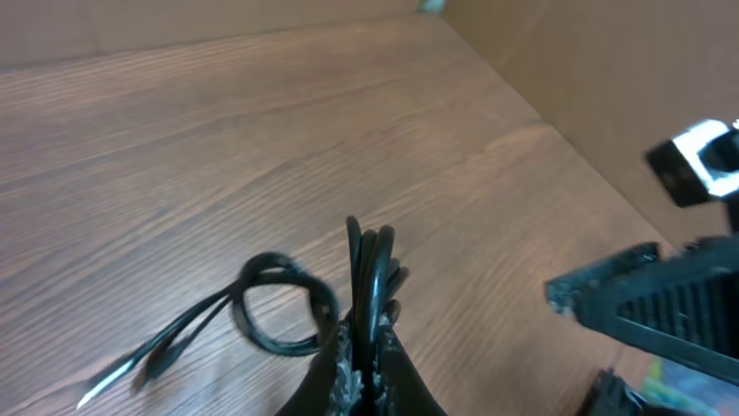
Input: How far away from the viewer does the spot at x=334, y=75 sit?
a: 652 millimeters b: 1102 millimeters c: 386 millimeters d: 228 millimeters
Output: a
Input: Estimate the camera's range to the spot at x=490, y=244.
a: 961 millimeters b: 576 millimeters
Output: b
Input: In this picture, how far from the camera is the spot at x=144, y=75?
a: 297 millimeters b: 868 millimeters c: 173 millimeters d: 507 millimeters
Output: d
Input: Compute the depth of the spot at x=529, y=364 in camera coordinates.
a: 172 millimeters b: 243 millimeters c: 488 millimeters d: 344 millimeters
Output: c
